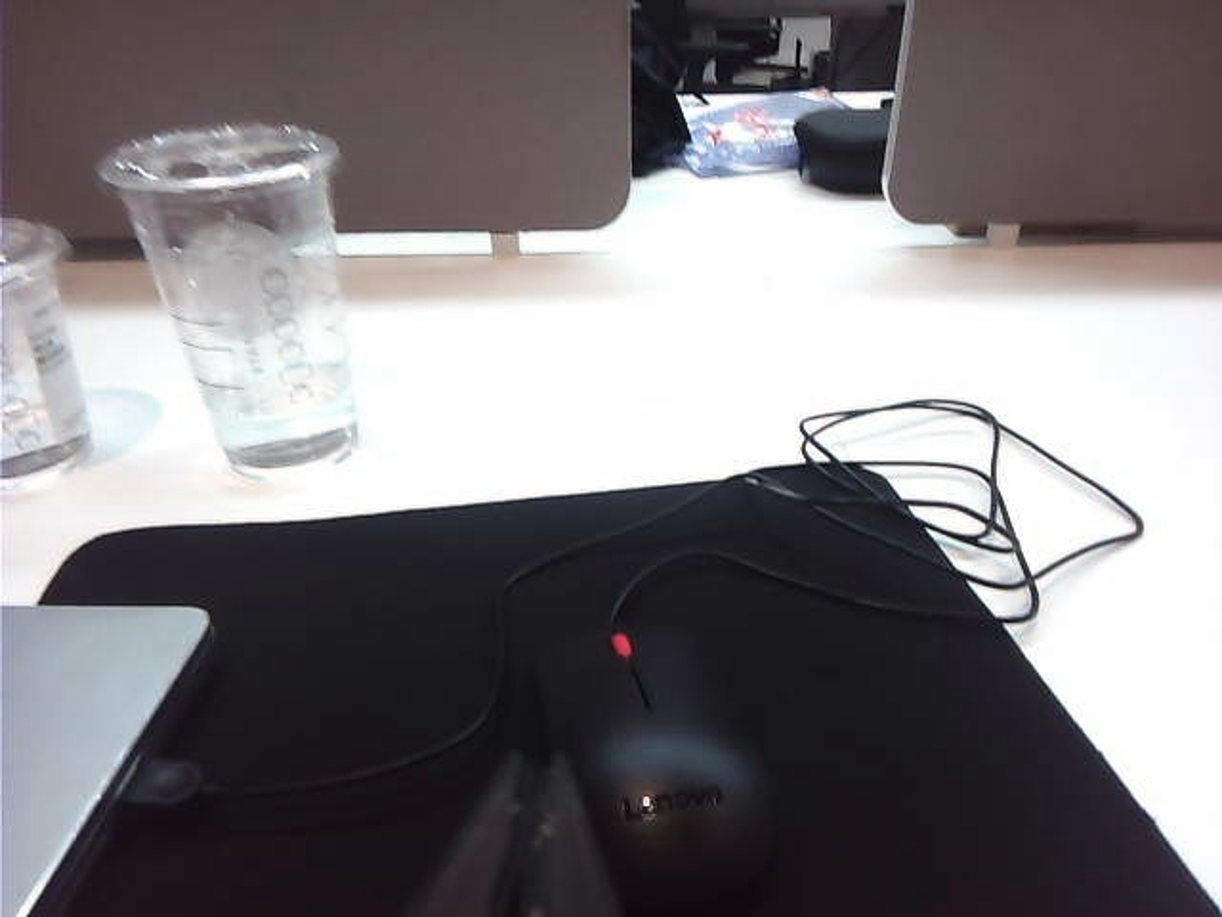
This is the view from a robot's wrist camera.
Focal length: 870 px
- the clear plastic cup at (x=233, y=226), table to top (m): 0.147
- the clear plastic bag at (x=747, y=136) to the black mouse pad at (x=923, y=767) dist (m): 0.809
